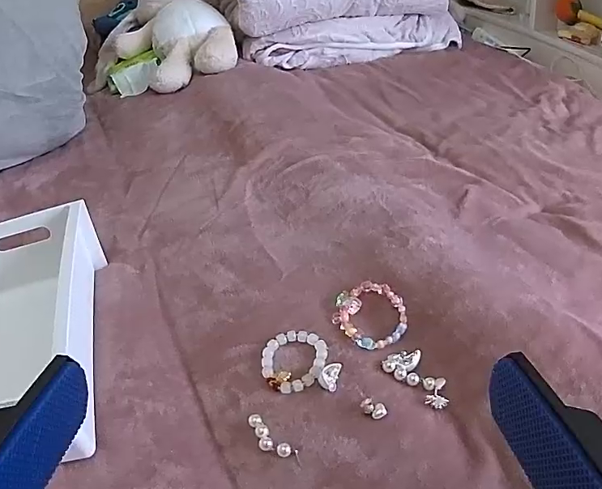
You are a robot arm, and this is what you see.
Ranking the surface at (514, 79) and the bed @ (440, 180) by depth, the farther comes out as the surface at (514, 79).
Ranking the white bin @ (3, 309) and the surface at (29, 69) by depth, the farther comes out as the surface at (29, 69).
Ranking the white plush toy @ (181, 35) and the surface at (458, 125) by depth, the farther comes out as the white plush toy @ (181, 35).
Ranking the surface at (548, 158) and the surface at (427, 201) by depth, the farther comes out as the surface at (548, 158).
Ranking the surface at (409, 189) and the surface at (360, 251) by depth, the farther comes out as the surface at (409, 189).
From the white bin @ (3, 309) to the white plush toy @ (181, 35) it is 29in.
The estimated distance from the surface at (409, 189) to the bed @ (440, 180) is 2in.
